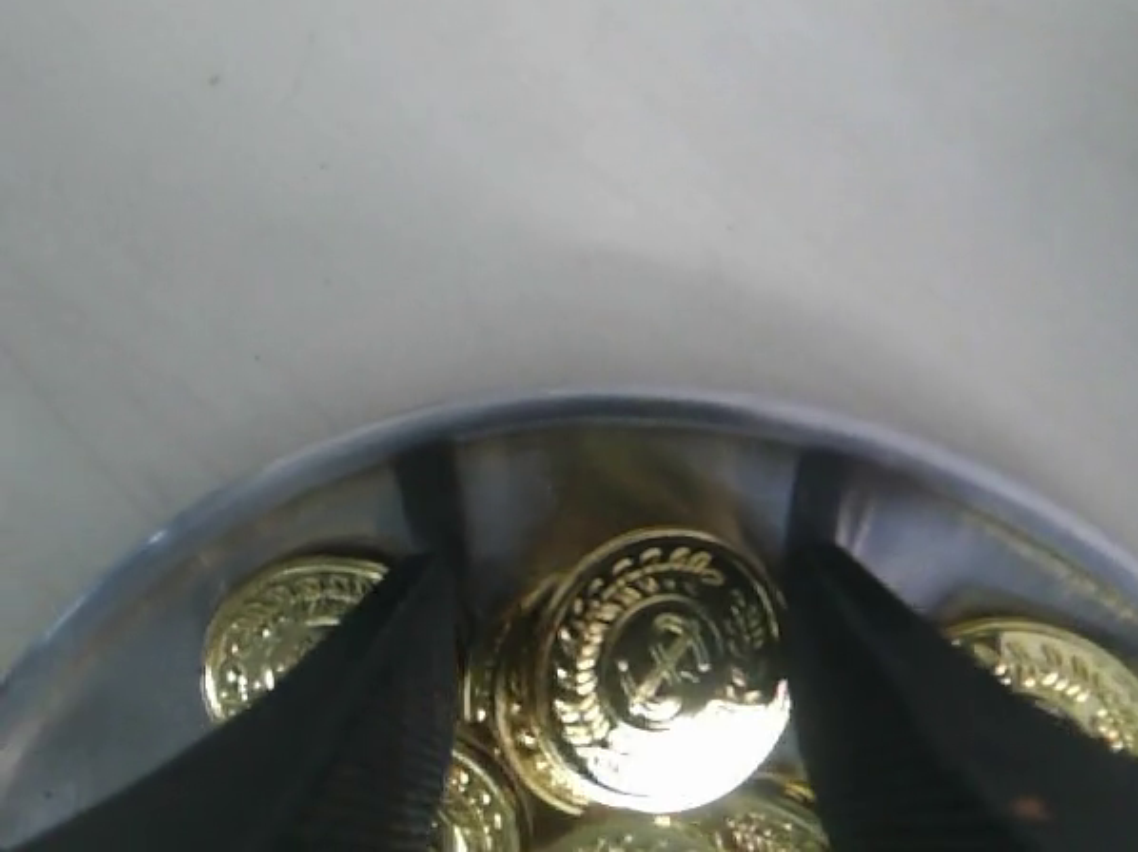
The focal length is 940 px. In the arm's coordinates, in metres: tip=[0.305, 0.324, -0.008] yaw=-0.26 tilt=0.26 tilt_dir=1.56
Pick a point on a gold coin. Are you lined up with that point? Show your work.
Gold coin: at (647, 670)
Spot straight below the gripper: (618, 622)
Offset right in the picture ≈ 0.004 m
Offset up in the picture ≈ -0.003 m
Picture right, in the arm's axes = (cos(yaw), sin(yaw)) = (cos(-0.26), sin(-0.26)) = (0.966, -0.257)
Picture up, in the arm's axes = (-sin(yaw), cos(yaw)) = (0.257, 0.966)
Move = offset right × picture right + offset up × picture up = 0.004 × (0.966, -0.257) + (-0.003) × (0.257, 0.966) = (0.003, -0.004) m
Goal = tip + move = (0.305, 0.324) + (0.003, -0.004) = (0.308, 0.320) m
Length of the move = √(0.003² + (-0.004)²) = 0.005 m
Lined up (within 0.02 m)? 0.005 < 0.02, so yes
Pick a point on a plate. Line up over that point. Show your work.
Plate: at (573, 409)
Spot straight below the gripper: (618, 622)
Offset right in the picture ≈ -0.007 m
Offset up in the picture ≈ 0.027 m
Picture right, in the arm's axes = (cos(yaw), sin(yaw)) = (cos(-0.26), sin(-0.26)) = (0.966, -0.257)
Picture up, in the arm's axes = (-sin(yaw), cos(yaw)) = (0.257, 0.966)
Move = offset right × picture right + offset up × picture up = -0.007 × (0.966, -0.257) + 0.027 × (0.257, 0.966) = (0.000, 0.028) m
Goal = tip + move = (0.305, 0.324) + (0.000, 0.028) = (0.305, 0.352) m
Length of the move = √(0.000² + 0.028²) = 0.028 m
Already lined up (within 0.02 m)? 0.028 ≥ 0.02, so no
